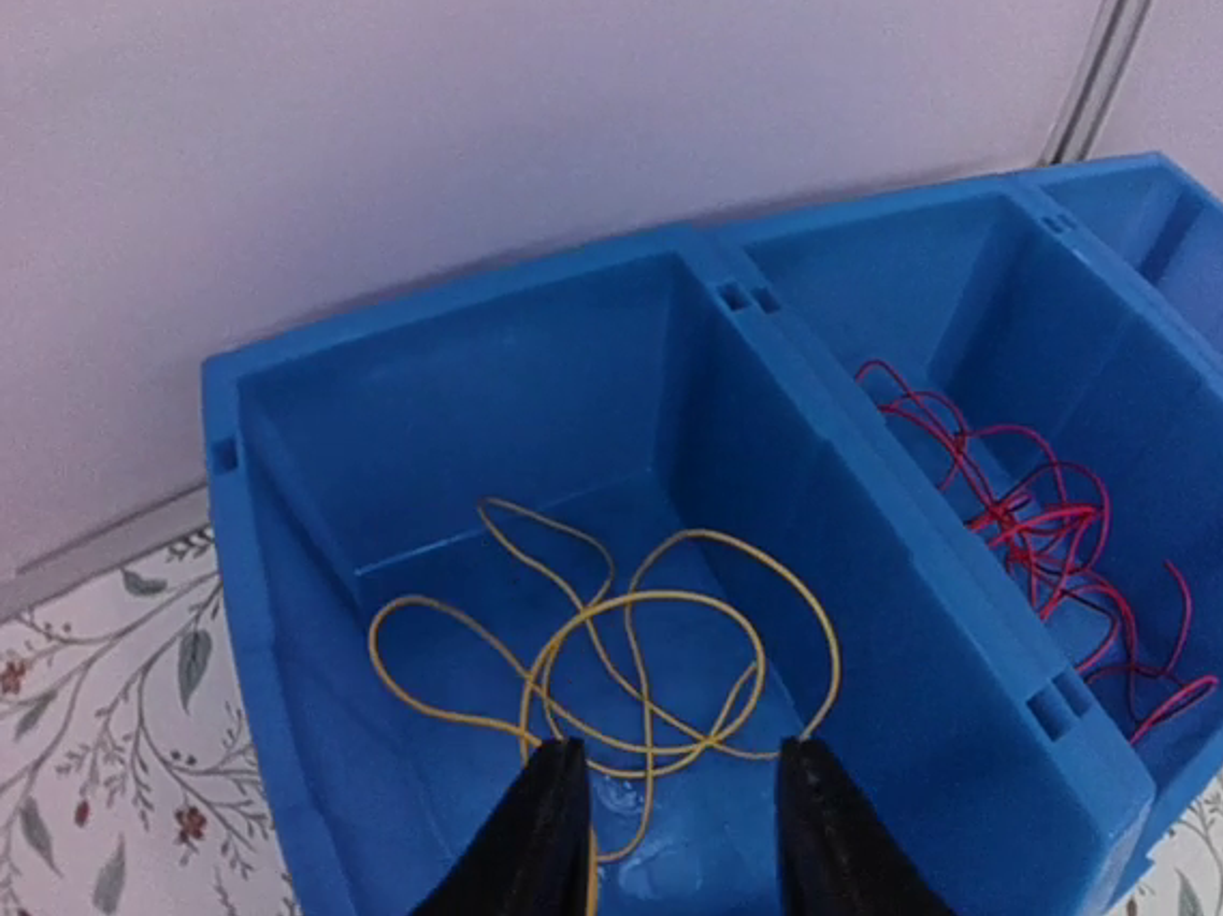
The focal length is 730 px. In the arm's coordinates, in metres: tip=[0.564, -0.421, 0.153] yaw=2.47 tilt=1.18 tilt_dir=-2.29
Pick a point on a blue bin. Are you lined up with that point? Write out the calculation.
Blue bin: at (648, 385)
Spot straight below the gripper: (631, 864)
Error right in the image ≈ -0.003 m
Error up in the image ≈ 0.147 m
Image right, in the arm's axes = (cos(yaw), sin(yaw)) = (cos(2.47), sin(2.47)) = (-0.783, 0.622)
Image up, in the arm's axes = (-sin(yaw), cos(yaw)) = (-0.622, -0.783)
Move = error right * image right + error up * image up = -0.003 * (-0.783, 0.622) + 0.147 * (-0.622, -0.783) = (-0.089, -0.117) m
Target = tip + move = (0.564, -0.421) + (-0.089, -0.117) = (0.475, -0.538) m
Length of the move = sqrt((-0.089)^2 + (-0.117)^2) = 0.147 m
Lined up (within 0.02 m)? 0.147 >= 0.02, so no
